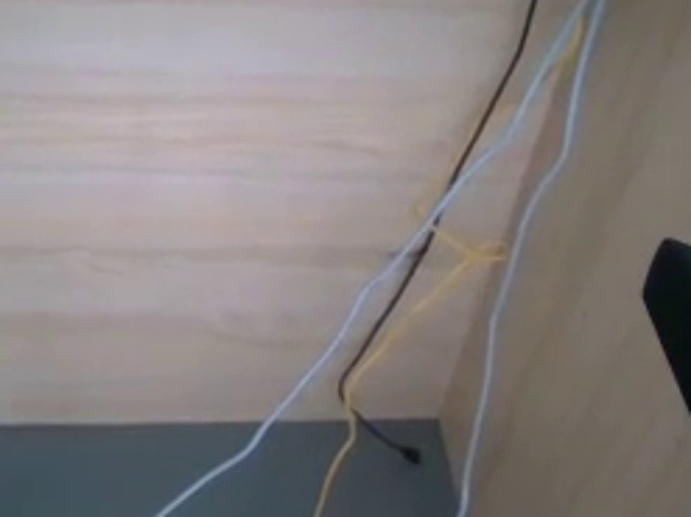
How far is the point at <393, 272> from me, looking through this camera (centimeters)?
113.9 cm
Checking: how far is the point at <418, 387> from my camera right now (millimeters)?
1304 mm
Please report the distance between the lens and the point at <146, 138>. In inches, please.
37.5 in
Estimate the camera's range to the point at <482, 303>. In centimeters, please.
119.0 cm
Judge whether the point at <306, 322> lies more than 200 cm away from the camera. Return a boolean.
false
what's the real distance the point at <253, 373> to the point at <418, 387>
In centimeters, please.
23.5 cm
